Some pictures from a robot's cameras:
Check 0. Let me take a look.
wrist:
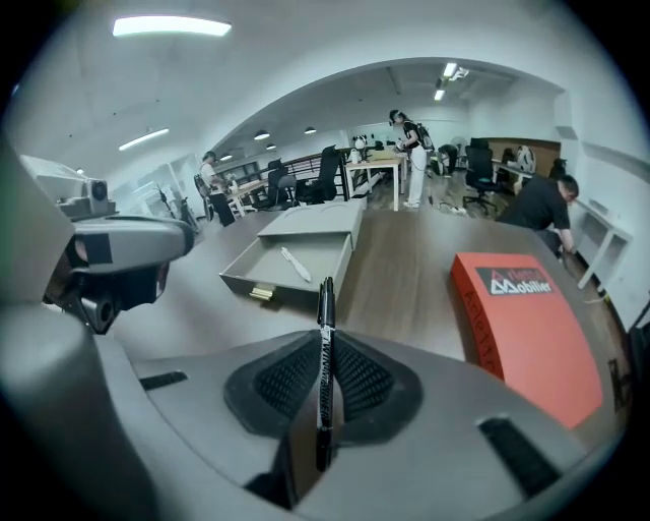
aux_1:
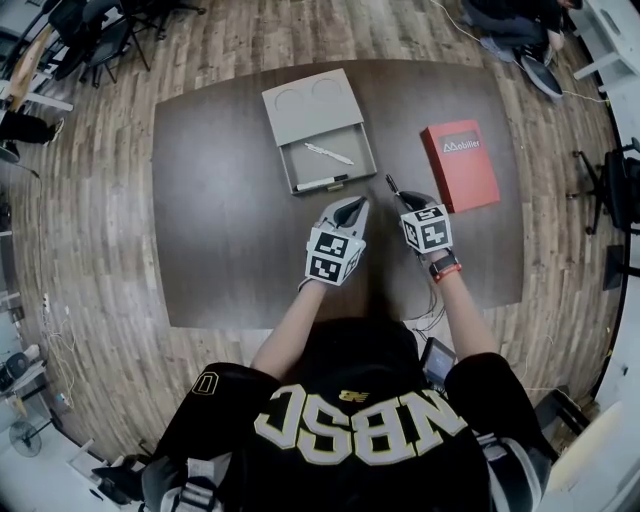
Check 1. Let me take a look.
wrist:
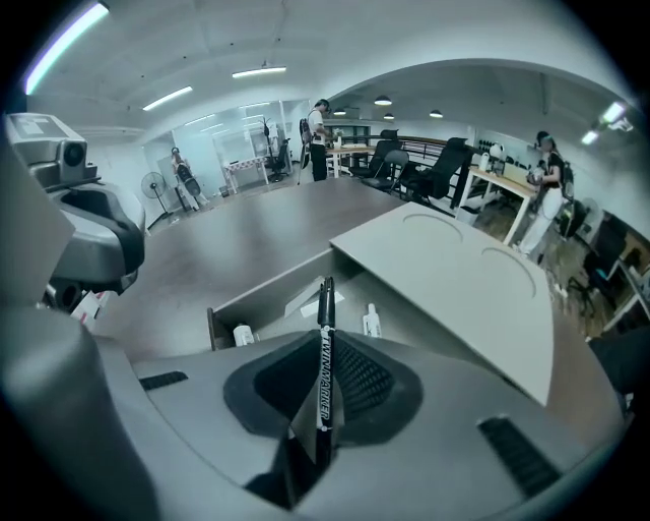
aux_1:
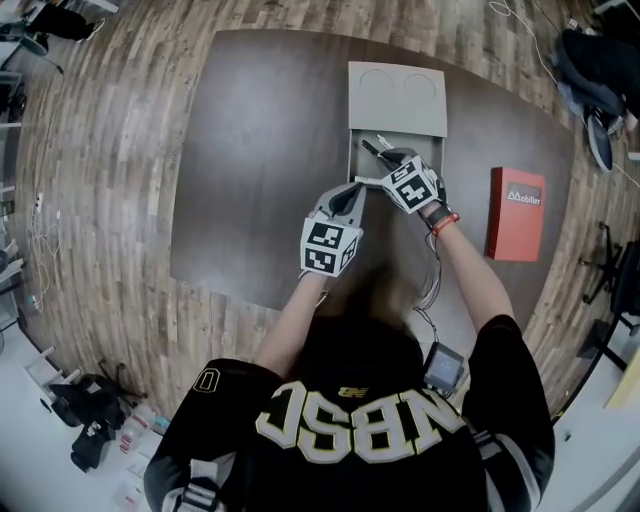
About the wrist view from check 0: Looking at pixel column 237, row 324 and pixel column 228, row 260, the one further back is pixel column 228, row 260.
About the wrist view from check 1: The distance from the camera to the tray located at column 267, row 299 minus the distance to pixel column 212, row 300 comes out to -3.0 centimetres.
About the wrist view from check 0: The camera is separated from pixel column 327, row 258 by 29.7 centimetres.
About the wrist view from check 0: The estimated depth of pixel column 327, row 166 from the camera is 206.7 centimetres.
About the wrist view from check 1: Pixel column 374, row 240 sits 16.2 centimetres from the camera.
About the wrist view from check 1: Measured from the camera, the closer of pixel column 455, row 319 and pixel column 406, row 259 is pixel column 455, row 319.
